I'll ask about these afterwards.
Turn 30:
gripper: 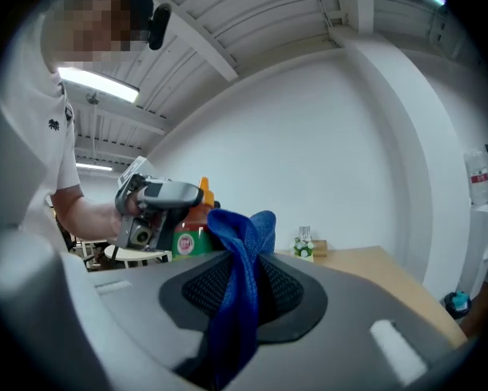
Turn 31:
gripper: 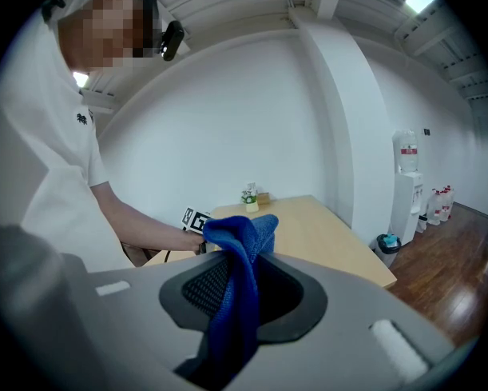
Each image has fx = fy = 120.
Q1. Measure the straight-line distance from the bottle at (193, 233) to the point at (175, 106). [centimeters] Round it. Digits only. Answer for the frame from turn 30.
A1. 253

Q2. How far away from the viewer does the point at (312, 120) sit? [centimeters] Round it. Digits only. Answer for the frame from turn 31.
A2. 92

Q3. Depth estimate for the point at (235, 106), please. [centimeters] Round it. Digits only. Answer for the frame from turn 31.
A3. 102

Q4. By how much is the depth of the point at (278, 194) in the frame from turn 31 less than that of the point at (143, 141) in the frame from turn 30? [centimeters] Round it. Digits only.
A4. 128

